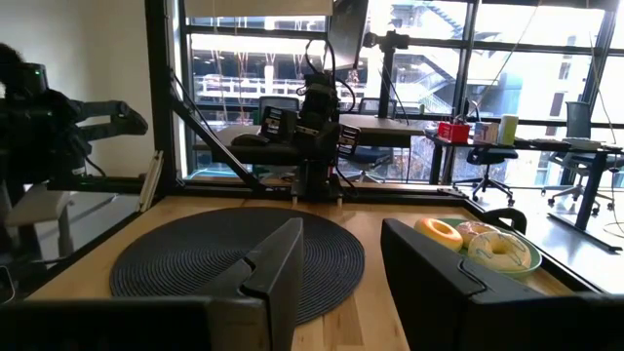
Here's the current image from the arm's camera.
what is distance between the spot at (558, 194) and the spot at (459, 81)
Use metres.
approximately 1.538 metres
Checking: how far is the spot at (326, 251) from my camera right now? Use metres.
approximately 0.528 metres
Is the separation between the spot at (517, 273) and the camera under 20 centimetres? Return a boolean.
false
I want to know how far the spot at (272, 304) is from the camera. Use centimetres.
approximately 6.3 centimetres
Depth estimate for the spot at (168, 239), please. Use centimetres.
approximately 53.9 centimetres
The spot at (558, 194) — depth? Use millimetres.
approximately 3222 millimetres
